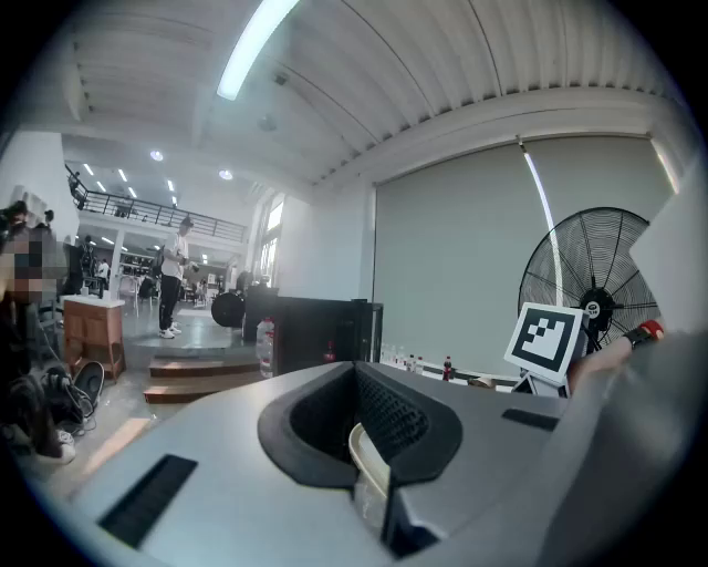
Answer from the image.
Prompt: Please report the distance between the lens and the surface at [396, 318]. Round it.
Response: Estimated at 189 cm.

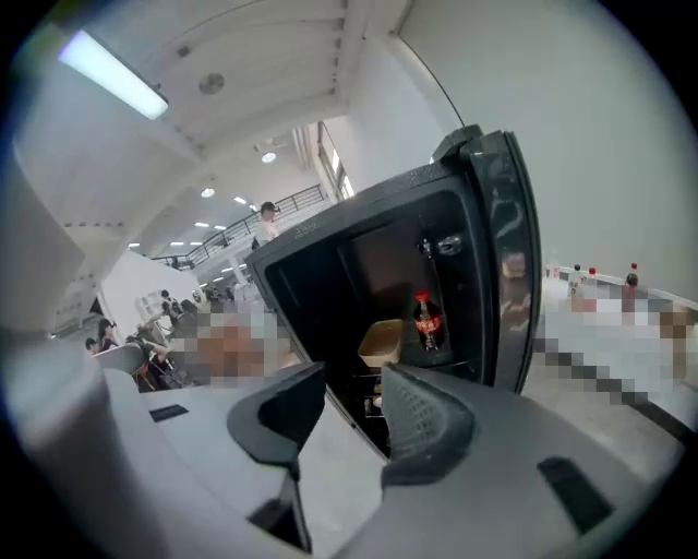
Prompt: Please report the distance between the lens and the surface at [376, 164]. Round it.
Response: Estimated at 191 cm.

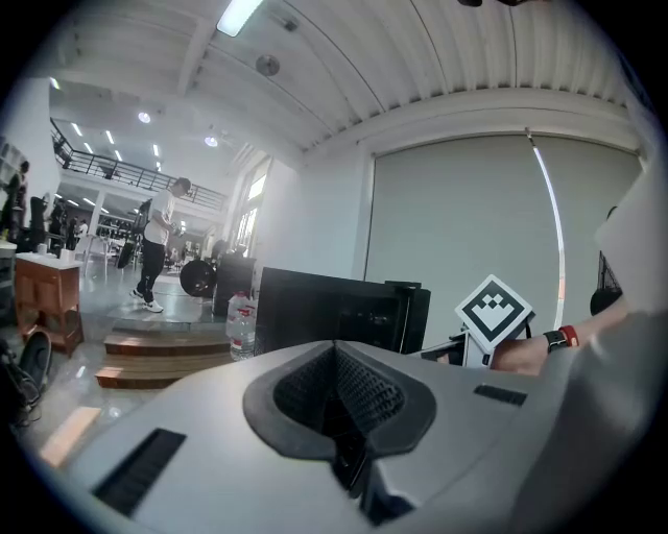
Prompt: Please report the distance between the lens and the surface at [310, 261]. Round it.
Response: Estimated at 207 cm.

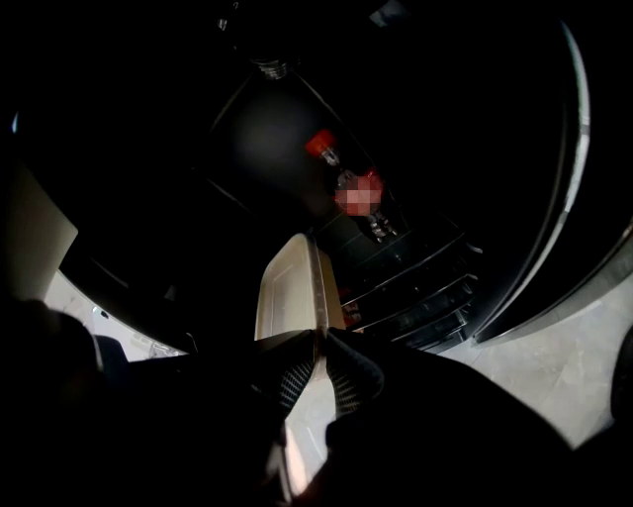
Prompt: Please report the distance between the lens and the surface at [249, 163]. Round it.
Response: Estimated at 28 cm.

